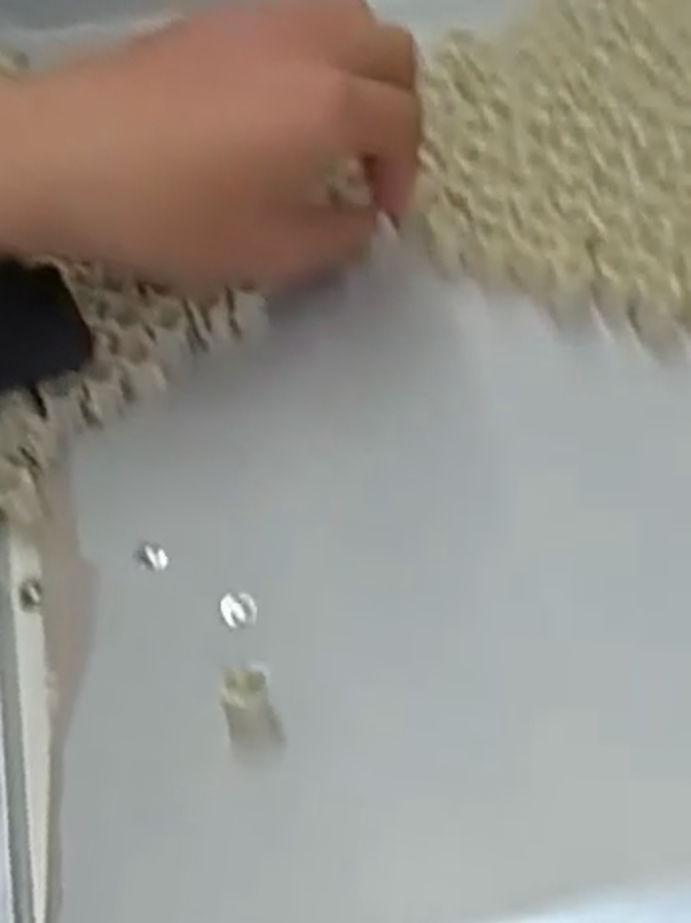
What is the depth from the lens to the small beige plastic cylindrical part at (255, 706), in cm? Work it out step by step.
Opposite edges: (238, 668), (260, 757)
Actual span across the line of sight ≈ 2.7 cm
Span in the image = √((260 - 238)² + (757 - 668)²) = 92 px
Focal length ≈ 1260 px
Distance from the camera = focal length · actual span / span in the image = 1260 · 2.7 / 92 = 37.0 cm
